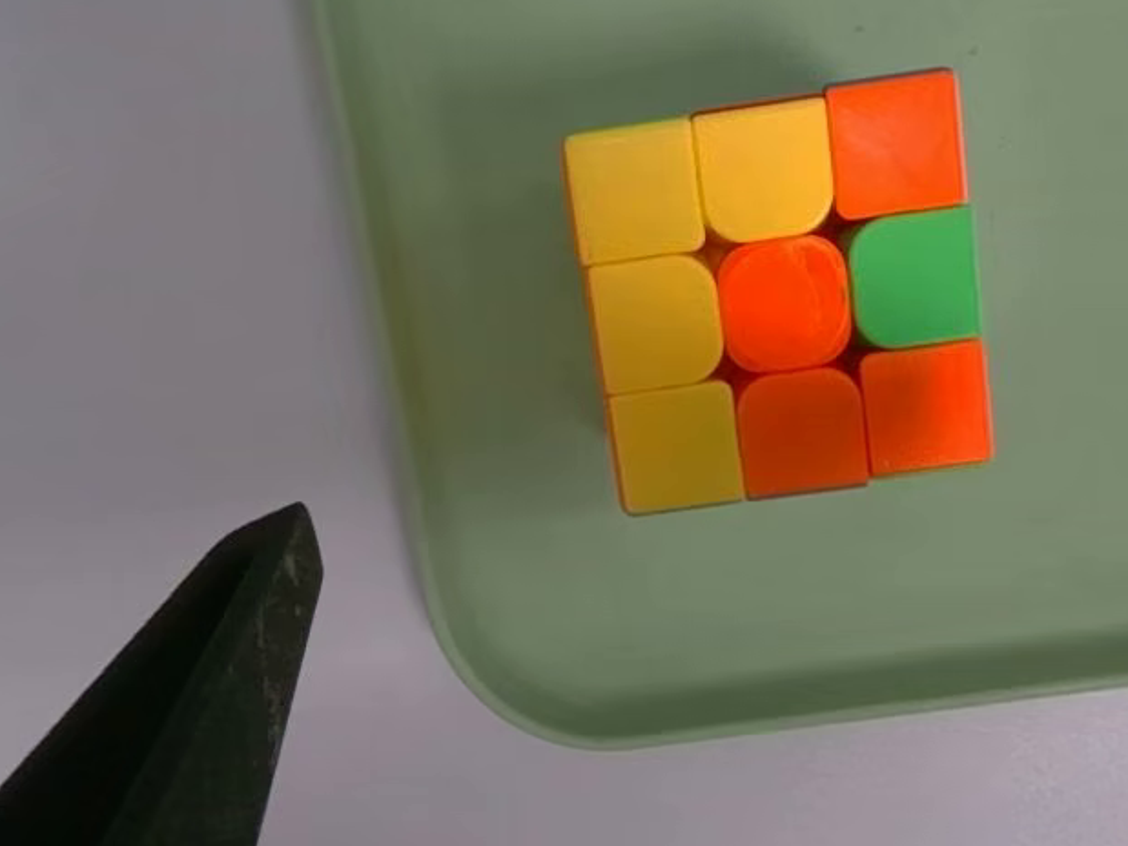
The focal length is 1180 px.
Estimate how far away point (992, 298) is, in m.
0.22
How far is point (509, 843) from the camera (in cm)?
25.3
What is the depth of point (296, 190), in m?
0.22
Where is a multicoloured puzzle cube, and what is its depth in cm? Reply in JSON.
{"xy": [784, 290], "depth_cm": 16.8}
